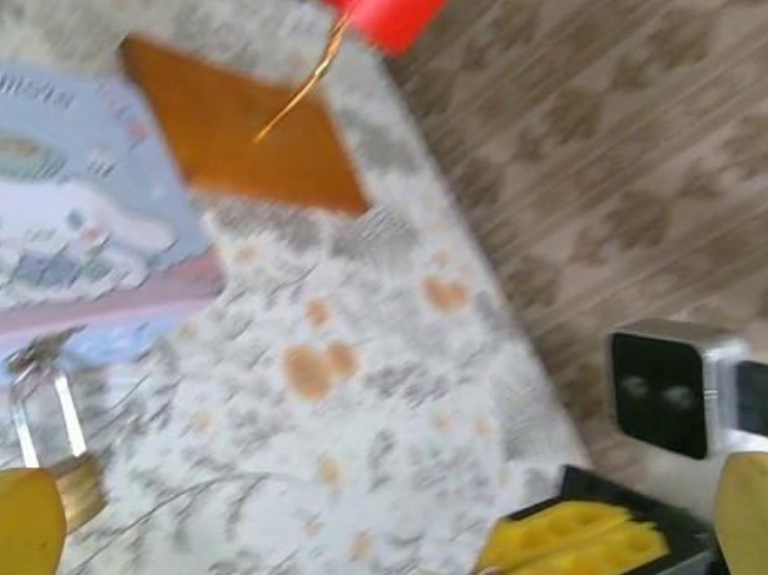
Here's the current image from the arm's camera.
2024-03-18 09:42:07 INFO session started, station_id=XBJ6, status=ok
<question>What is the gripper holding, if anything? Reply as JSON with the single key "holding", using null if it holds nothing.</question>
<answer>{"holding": null}</answer>
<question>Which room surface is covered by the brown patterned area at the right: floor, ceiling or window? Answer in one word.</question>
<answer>Floor</answer>
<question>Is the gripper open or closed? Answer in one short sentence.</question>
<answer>The gripper is open.</answer>
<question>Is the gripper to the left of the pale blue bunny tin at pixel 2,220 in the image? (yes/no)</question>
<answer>no</answer>
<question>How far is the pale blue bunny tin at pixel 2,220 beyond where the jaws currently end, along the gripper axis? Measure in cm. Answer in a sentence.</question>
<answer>To be level with the pale blue bunny tin at pixel 2,220, the gripper must still advance 15.9 cm.</answer>
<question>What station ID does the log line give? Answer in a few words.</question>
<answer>Station ID XBJ6</answer>
